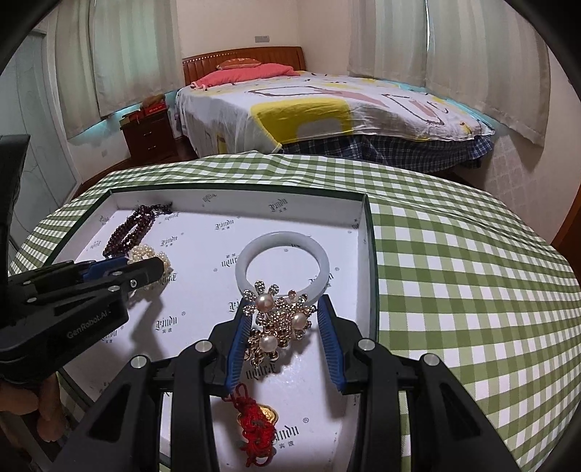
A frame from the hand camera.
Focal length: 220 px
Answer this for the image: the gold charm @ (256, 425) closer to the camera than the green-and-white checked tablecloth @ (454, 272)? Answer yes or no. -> Yes.
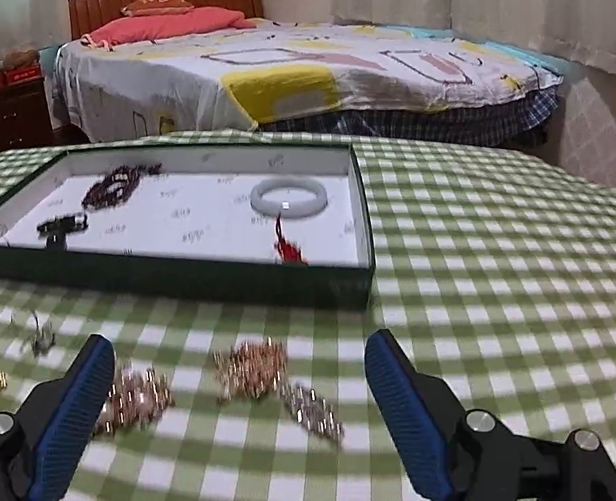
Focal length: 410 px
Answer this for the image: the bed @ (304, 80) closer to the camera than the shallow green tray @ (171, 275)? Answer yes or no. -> No.
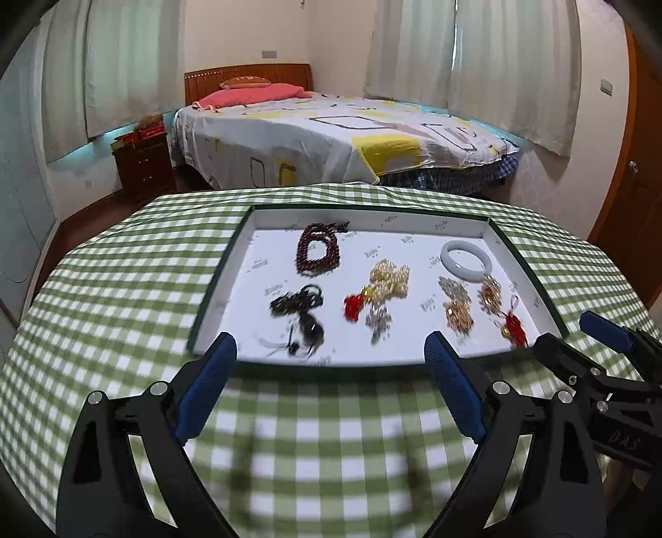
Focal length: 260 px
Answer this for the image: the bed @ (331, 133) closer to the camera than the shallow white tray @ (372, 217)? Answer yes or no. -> No.
